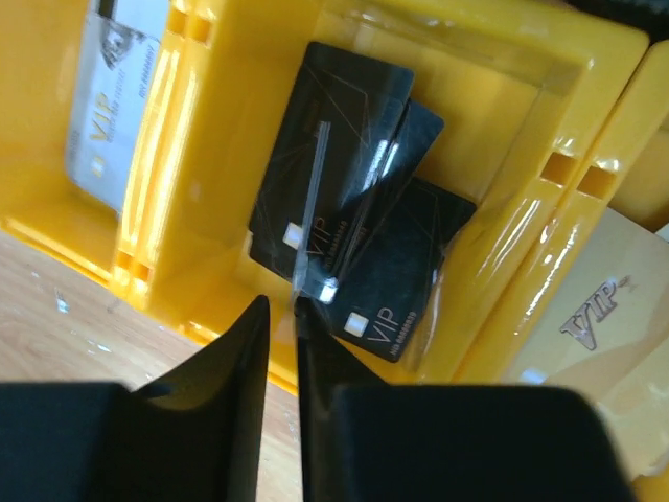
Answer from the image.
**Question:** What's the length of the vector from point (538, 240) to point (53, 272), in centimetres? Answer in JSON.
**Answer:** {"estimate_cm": 29.3}

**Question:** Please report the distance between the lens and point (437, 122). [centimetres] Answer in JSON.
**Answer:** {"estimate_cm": 18.2}

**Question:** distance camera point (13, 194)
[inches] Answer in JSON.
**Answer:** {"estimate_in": 9.0}

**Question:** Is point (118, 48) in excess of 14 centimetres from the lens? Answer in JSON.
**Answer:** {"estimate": true}

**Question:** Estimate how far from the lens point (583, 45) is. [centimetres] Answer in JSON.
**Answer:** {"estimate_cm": 11.2}

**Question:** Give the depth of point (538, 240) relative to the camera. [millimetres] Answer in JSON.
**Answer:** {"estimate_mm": 127}

